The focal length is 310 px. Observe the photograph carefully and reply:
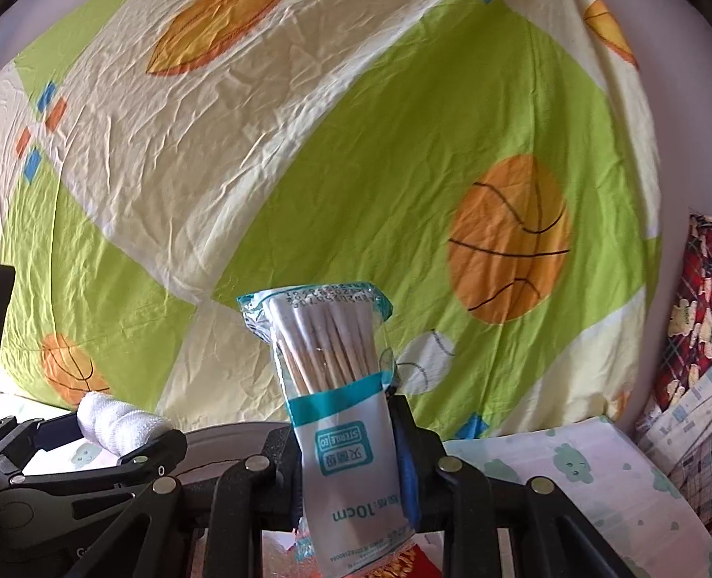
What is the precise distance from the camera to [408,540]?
75mm

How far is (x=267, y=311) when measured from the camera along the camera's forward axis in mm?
106

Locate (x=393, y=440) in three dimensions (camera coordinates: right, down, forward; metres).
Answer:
(0.012, 0.047, 0.088)

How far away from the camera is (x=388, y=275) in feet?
0.94

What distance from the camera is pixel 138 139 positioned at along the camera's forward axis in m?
0.22

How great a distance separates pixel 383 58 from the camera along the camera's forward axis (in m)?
0.22

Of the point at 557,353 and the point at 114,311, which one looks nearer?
the point at 114,311

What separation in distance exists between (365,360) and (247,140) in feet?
0.74

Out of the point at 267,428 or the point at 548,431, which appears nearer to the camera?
the point at 267,428

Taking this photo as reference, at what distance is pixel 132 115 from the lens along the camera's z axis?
0.21 metres

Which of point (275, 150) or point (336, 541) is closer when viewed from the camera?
point (336, 541)

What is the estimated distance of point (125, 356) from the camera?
28.3cm

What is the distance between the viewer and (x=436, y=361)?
29.9 centimetres

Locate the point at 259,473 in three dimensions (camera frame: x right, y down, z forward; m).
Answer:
(-0.025, 0.047, 0.068)

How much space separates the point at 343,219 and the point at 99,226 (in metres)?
0.25

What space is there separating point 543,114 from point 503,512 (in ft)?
1.09

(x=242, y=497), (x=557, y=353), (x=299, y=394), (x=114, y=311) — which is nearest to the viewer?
(x=242, y=497)

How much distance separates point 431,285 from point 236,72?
0.27 meters

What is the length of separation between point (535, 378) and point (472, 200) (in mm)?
207

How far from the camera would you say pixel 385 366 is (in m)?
0.10

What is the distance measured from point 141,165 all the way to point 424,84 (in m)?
0.27

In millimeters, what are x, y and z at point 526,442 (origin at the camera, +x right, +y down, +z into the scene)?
(201, 173, 291)

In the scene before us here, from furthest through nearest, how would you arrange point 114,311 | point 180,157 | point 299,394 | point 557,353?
point 557,353, point 114,311, point 180,157, point 299,394
